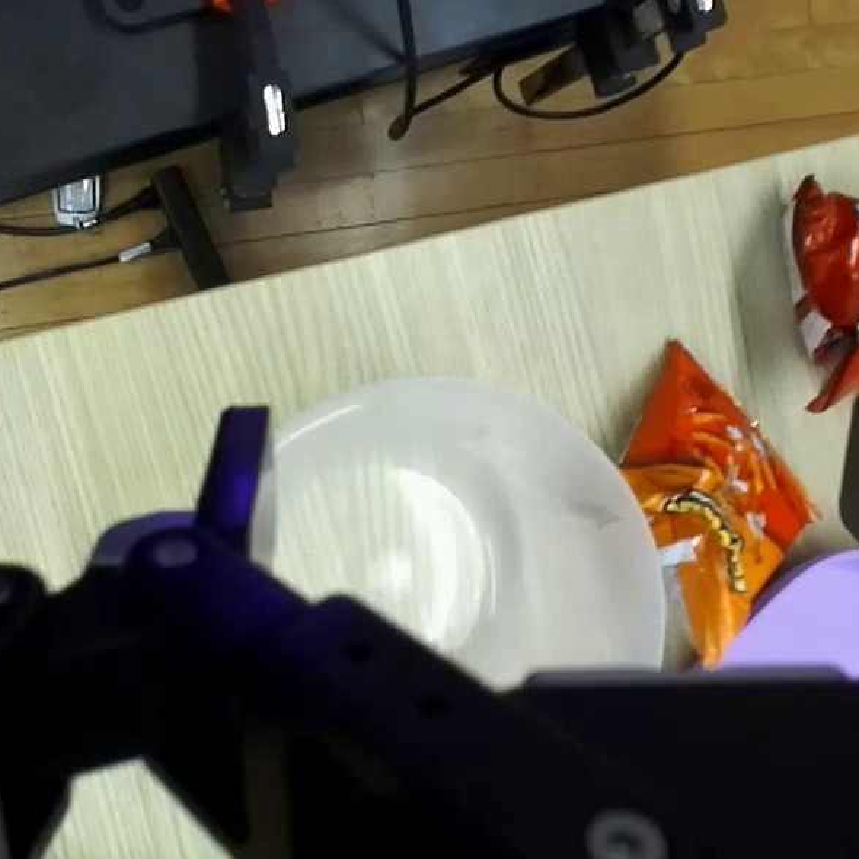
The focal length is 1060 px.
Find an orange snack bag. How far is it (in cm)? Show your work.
Pixel: (722, 494)
Opposite edges: (663, 358), (759, 590)
Size in the image = sqrt((759 - 663)**2 + (590 - 358)**2) = 251 px
True size ~ 11.8 cm
Depth = focal length * true size / size in the image = 1060 * 11.8 / 251 = 49.8 cm
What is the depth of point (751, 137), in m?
1.342
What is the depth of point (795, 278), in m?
0.530
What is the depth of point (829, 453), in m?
0.553
